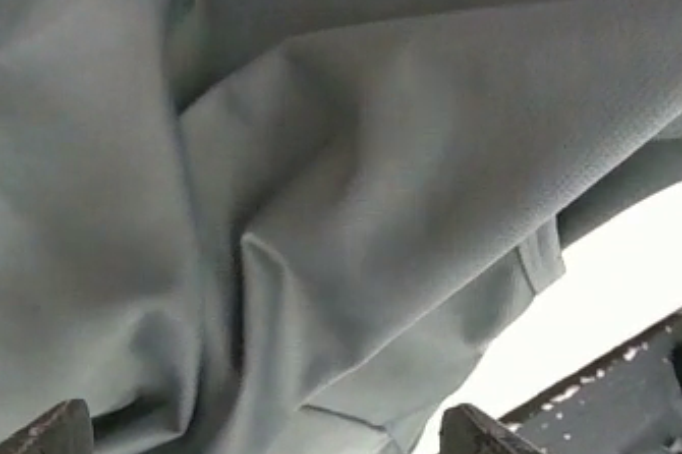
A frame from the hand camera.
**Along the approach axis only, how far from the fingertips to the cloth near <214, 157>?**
4.5 inches

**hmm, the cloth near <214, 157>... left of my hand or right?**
left

